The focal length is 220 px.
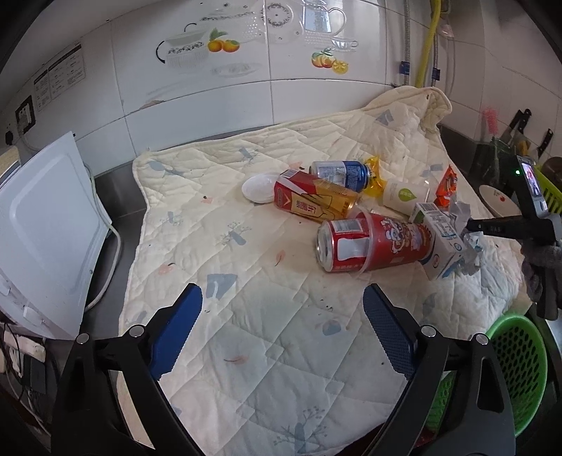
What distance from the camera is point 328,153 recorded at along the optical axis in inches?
19.01

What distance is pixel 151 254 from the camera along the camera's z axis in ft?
1.062

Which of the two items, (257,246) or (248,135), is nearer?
(257,246)

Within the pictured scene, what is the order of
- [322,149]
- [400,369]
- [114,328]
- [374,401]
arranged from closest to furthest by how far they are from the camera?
[400,369] → [374,401] → [114,328] → [322,149]

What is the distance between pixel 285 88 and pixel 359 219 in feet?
1.134

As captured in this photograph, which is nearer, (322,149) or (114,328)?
(114,328)

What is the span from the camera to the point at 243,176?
462 mm

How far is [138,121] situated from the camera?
34.5 cm

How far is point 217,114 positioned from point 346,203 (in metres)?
0.324

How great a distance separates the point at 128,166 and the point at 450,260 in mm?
626

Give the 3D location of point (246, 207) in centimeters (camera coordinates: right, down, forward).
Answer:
(-7.0, -3.7, 41.0)

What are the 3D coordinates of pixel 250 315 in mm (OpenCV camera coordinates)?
(-39, 108, 247)

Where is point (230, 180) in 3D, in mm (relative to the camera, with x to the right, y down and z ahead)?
(-113, -101, 456)

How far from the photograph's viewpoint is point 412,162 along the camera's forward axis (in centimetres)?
46.7

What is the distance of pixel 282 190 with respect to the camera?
35.8 cm

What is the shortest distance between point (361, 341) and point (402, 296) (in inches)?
3.44

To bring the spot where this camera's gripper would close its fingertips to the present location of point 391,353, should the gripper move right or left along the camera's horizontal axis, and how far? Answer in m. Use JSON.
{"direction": "right", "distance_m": 0.046}

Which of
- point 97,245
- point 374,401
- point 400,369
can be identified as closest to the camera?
point 400,369

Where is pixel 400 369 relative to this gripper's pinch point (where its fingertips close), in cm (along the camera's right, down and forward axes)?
(4.6, 2.1, -6.9)

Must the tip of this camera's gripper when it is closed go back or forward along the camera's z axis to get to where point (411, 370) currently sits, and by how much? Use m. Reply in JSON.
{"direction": "back", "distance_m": 0.076}

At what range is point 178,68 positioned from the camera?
0.309 m

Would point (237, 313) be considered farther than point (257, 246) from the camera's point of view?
No

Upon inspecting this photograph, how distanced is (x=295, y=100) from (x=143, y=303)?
1.633ft

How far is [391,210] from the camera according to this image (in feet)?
1.256

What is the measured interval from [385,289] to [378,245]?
0.234 feet

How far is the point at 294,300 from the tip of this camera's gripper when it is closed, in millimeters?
143

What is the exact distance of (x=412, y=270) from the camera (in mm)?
278
